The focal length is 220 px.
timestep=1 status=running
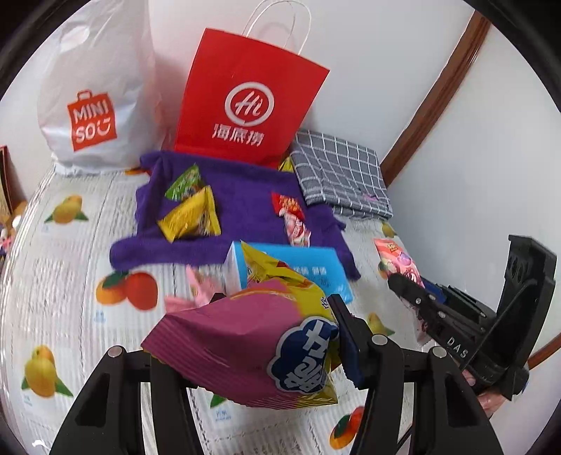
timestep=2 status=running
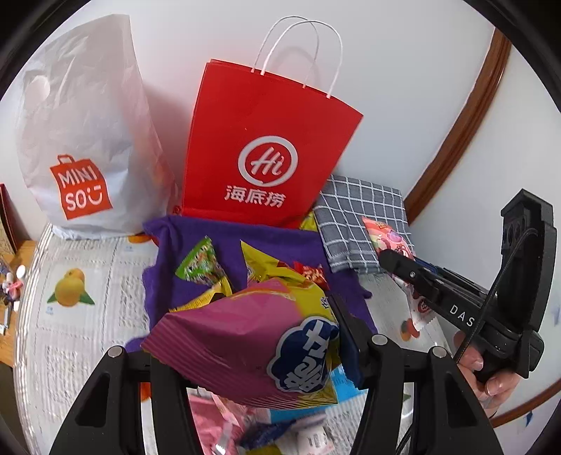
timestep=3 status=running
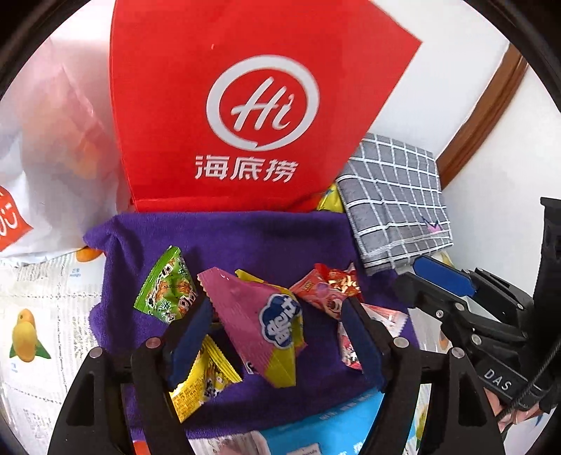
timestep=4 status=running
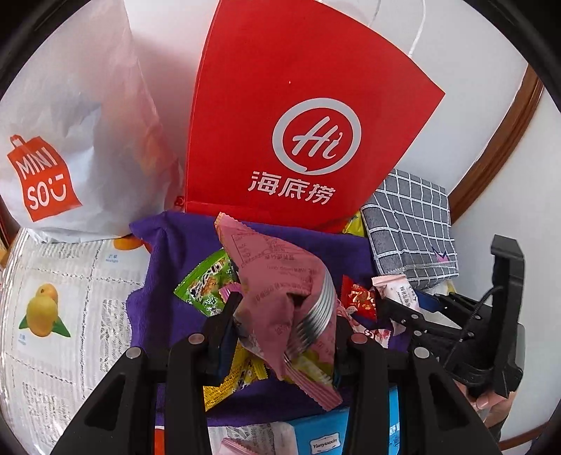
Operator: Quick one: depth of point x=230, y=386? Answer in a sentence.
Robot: From where the picture was taken, point x=230, y=386 is about 13.5 cm away.
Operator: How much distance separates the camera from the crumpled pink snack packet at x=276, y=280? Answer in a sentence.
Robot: Seen from the camera, the crumpled pink snack packet at x=276, y=280 lies at a depth of 8.5 cm.
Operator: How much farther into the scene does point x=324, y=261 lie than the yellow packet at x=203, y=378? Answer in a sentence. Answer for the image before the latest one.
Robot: Behind the yellow packet at x=203, y=378, at a greater camera distance, sits point x=324, y=261, by 14.1 cm.
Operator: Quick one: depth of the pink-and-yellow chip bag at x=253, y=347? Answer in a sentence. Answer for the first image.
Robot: By my estimate, the pink-and-yellow chip bag at x=253, y=347 is 6.5 cm from the camera.
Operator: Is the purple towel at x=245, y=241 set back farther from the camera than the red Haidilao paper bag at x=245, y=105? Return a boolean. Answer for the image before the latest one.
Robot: True
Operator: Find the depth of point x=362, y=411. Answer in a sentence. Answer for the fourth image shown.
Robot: From the lens, point x=362, y=411 is about 4.2 cm away.
